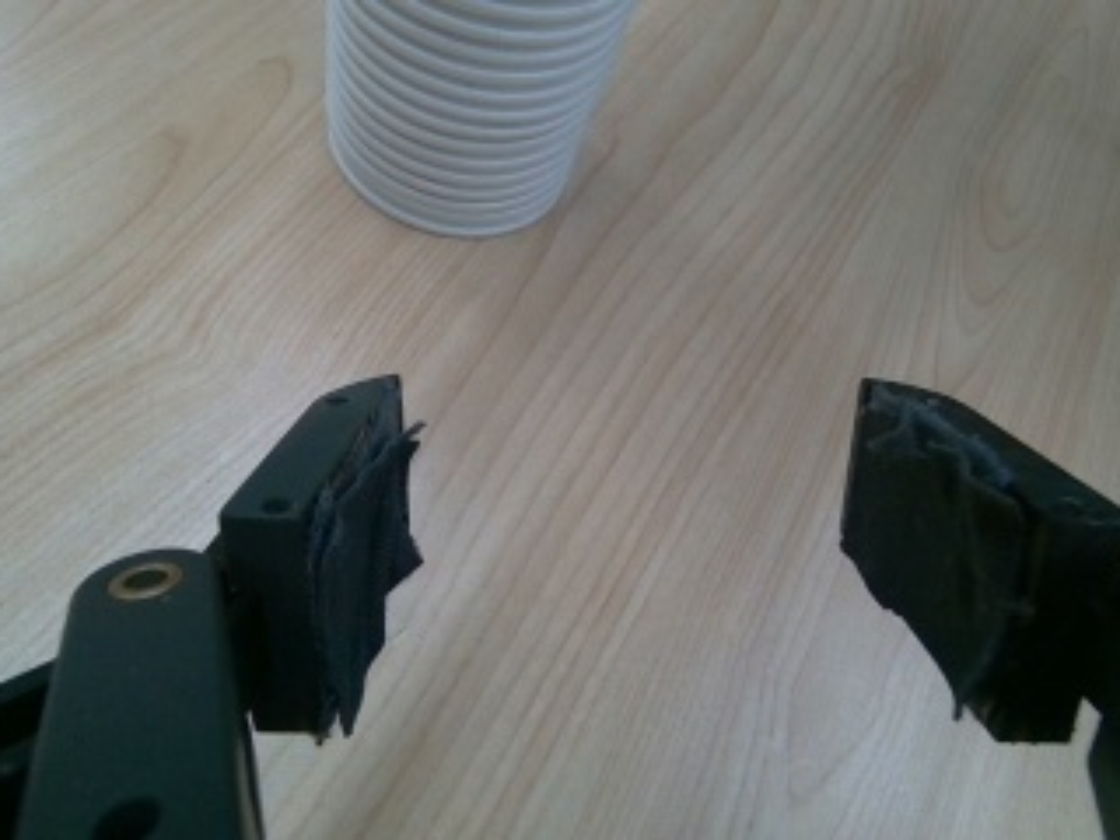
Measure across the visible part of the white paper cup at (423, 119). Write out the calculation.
Actual span ≈ 6.7 cm
Endpoints: (330, 119), (586, 119)
Span in the image = 586 - 330 = 256 px
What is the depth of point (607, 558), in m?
0.18
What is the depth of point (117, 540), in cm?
15.9
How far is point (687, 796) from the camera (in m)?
0.16
